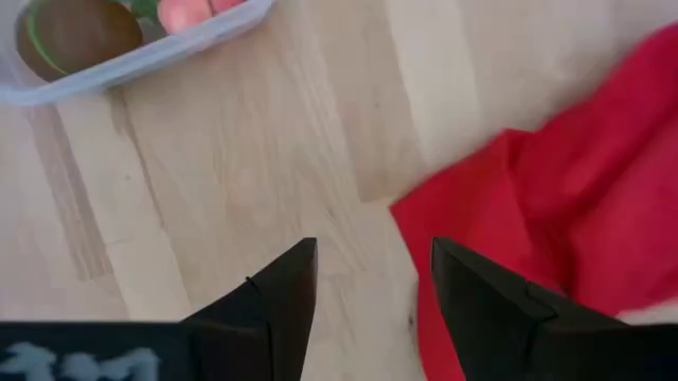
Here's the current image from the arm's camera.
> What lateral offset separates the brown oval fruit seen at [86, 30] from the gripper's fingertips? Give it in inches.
5.8 to the left
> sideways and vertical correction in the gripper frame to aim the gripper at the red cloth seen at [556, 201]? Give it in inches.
4.8 to the right and 0.9 down
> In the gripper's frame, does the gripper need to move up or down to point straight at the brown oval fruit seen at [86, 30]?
up
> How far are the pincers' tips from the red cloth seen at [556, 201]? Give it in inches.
6.2
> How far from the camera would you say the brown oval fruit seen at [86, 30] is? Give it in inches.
7.1
